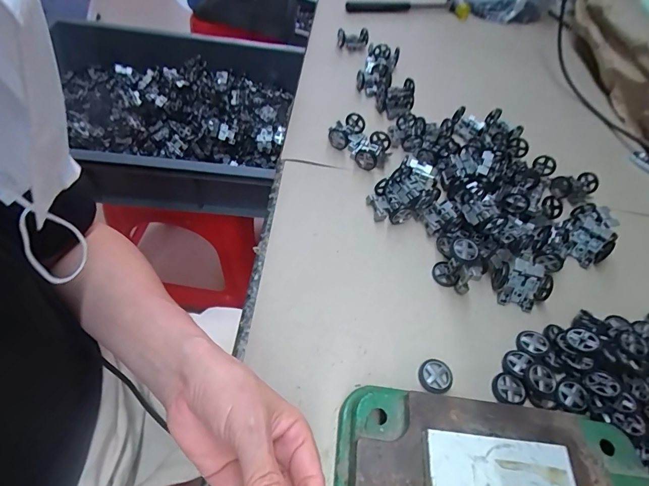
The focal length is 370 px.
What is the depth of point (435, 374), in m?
0.310
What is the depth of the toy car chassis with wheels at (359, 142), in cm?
46.8
